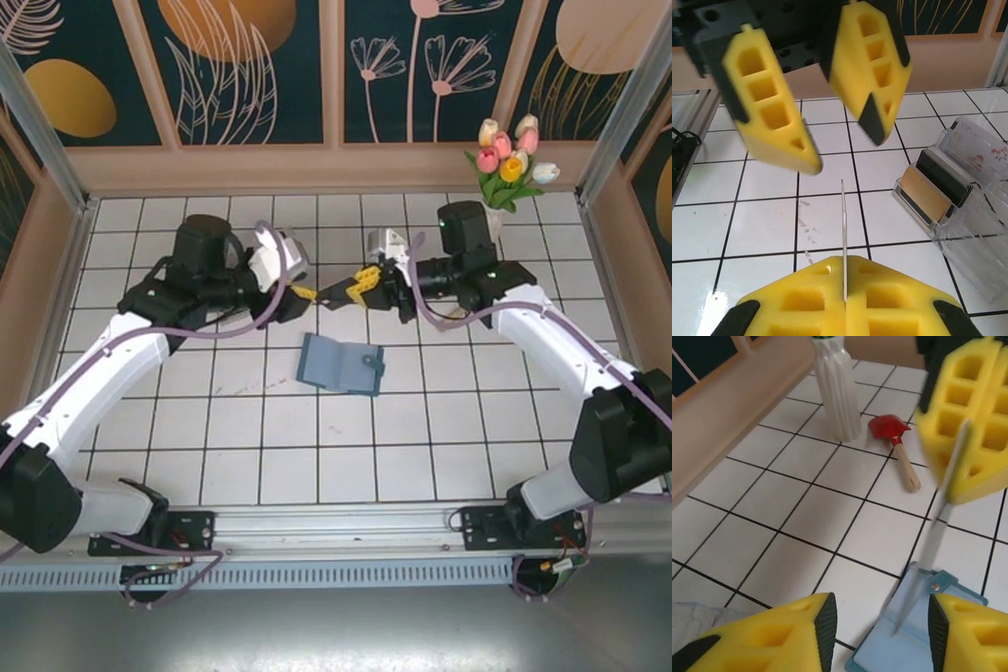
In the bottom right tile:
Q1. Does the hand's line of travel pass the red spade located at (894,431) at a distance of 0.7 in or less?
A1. no

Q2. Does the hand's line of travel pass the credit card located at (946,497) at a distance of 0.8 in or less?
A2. no

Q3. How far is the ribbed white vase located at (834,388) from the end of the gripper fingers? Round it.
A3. 41 cm

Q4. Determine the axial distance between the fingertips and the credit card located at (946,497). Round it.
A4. 4 cm

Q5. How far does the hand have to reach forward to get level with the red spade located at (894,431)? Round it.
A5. 43 cm

